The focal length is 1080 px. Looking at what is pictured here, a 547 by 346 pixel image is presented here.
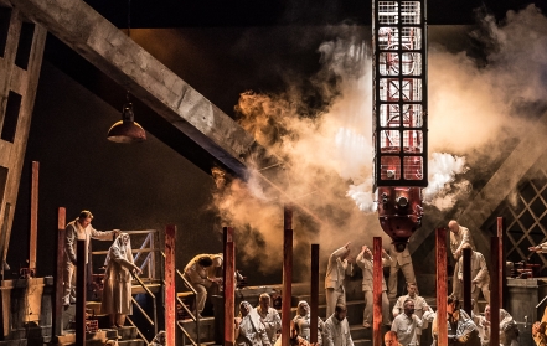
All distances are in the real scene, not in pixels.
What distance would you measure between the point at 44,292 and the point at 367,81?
21.0ft

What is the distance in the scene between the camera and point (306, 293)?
16436 mm

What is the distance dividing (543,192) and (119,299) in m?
7.39

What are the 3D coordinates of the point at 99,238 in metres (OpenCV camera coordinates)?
(-2.17, 0.82, 13.71)

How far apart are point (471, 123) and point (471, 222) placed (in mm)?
1624

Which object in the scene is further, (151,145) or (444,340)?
(151,145)

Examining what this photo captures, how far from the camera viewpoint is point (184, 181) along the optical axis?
57.5 ft

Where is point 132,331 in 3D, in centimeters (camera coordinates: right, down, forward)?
(-176, 198, 1360)

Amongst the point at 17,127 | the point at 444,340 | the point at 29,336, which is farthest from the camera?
the point at 17,127

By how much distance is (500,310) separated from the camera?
1170 cm

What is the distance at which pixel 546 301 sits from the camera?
13.9 meters

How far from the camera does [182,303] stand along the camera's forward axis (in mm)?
14194

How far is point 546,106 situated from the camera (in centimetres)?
1693

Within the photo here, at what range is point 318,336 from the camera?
1255 centimetres

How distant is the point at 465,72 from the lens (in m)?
17.2

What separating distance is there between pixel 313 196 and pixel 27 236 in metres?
4.41

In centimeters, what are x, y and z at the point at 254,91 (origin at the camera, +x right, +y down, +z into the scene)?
(-30, -132, 1749)

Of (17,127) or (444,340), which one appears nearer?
(444,340)

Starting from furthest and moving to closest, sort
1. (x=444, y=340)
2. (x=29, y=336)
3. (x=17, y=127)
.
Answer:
1. (x=17, y=127)
2. (x=29, y=336)
3. (x=444, y=340)

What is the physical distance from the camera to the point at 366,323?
1460 cm

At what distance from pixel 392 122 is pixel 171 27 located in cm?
480

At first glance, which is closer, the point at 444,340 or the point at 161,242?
the point at 444,340

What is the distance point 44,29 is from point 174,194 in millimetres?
3481
